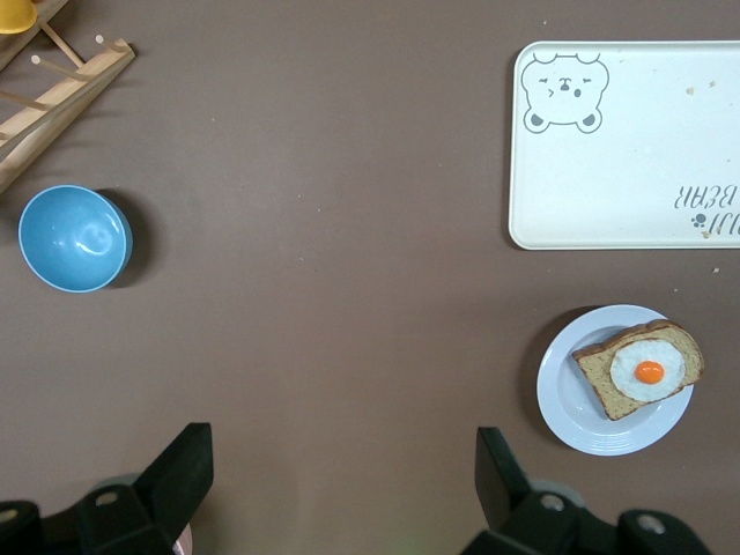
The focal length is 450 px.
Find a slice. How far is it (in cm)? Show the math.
Pixel: (594, 359)
Opposite edges: (593, 386), (694, 341)
Apparent size = √((694 − 593)² + (386 − 341)²) = 111 px
Actual size ≈ 14.1 cm
Depth = focal length × actual size ÷ apparent size = 450 × 14.1 ÷ 111 = 57.2 cm
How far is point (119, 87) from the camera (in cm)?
57.7
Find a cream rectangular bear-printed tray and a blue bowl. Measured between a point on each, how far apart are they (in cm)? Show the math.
Cream rectangular bear-printed tray: pixel (626, 138), depth ≈ 59.6 cm
Blue bowl: pixel (73, 231), depth ≈ 59.1 cm
Gap in the image plane ≈ 74.9 cm
Depth gap = 59.6 − 59.1 = 0.5 cm
Straight-line distance = √(gap in the image plane² + depth gap²) = √(74.9² + 0.5²) = 74.9 cm
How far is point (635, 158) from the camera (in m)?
0.600
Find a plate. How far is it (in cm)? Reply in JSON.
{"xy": [574, 415], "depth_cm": 63.6}
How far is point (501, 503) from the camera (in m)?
0.119
